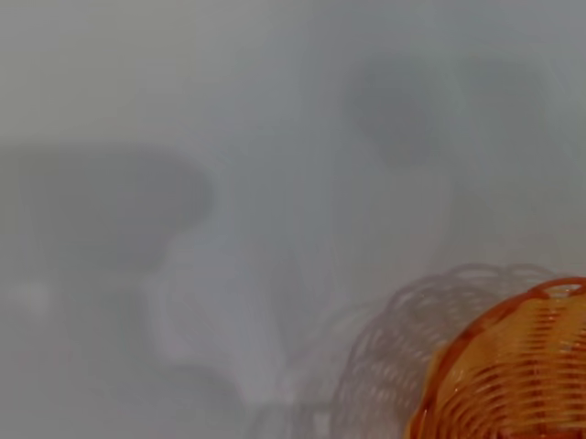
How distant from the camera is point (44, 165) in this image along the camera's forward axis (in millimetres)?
217

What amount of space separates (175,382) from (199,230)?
0.060m

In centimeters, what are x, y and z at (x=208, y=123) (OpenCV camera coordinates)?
(-3.4, -4.3, 24.2)

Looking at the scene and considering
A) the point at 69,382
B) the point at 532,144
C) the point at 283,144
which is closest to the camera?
the point at 69,382

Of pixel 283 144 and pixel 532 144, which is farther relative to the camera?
pixel 532 144

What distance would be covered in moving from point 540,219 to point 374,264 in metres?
0.099

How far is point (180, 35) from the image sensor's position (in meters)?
0.248

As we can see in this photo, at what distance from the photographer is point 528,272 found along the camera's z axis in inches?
10.94

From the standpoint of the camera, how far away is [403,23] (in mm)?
289

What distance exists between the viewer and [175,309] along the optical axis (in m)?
0.220

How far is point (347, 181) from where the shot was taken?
25.8 cm

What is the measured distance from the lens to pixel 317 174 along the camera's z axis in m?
0.254

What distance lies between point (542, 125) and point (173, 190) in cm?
20.2

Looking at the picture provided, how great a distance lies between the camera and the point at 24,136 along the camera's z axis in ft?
0.711

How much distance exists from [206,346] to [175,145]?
0.084 metres

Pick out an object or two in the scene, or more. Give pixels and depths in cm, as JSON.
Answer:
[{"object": "basket", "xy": [513, 367], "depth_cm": 23.7}]

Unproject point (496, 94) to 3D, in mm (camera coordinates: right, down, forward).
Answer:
(111, -68, 298)

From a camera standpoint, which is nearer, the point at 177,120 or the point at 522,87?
the point at 177,120
